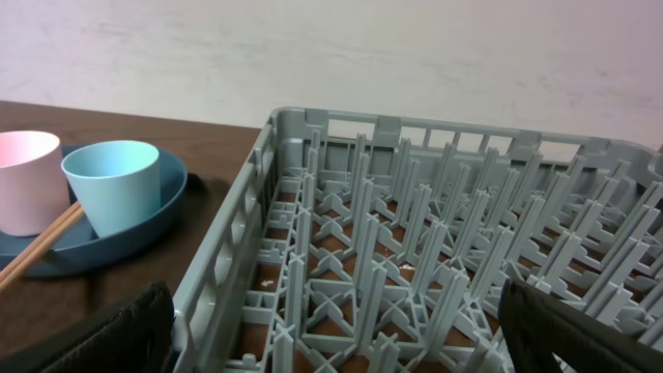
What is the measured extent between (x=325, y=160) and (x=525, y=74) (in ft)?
1.216

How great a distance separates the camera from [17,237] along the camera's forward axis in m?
0.320

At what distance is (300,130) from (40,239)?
284 millimetres

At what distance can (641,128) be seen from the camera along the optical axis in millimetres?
578

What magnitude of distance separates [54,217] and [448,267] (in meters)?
0.378

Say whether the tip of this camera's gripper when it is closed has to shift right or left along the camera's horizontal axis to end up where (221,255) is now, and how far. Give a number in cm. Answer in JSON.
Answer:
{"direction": "left", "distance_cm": 7.6}

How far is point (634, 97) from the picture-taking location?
0.553m

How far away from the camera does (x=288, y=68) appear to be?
22.28 inches

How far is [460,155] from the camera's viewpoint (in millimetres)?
424

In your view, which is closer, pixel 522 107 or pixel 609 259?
pixel 609 259

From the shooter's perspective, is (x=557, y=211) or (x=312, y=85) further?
(x=312, y=85)

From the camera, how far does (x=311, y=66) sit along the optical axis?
0.562 meters

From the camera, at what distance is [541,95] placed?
0.561m

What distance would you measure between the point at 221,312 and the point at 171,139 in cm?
40.8

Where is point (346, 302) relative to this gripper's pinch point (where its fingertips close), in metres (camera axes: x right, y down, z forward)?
(0.016, 0.066, 0.193)

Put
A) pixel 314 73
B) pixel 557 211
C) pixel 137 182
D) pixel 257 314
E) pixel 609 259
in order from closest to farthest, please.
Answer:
pixel 257 314 → pixel 137 182 → pixel 609 259 → pixel 557 211 → pixel 314 73

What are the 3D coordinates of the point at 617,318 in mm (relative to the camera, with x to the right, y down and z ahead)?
(247, 114, 284)

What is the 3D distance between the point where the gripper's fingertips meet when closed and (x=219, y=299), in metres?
0.147

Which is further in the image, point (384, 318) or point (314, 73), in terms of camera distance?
point (314, 73)

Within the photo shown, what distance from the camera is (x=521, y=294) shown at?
0.277 feet

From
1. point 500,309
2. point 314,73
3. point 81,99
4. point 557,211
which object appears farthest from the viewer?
point 81,99

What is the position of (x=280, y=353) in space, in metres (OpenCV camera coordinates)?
(-0.032, 0.111, 0.220)

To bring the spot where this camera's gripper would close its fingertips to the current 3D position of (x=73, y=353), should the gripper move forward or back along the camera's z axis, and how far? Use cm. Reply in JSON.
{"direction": "back", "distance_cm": 3.4}

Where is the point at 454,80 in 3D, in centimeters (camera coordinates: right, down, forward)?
(21.0, -17.4, 55.8)

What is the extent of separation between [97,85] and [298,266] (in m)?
0.593

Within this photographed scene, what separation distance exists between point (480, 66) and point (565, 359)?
564 millimetres

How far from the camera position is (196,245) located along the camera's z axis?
34.3 centimetres
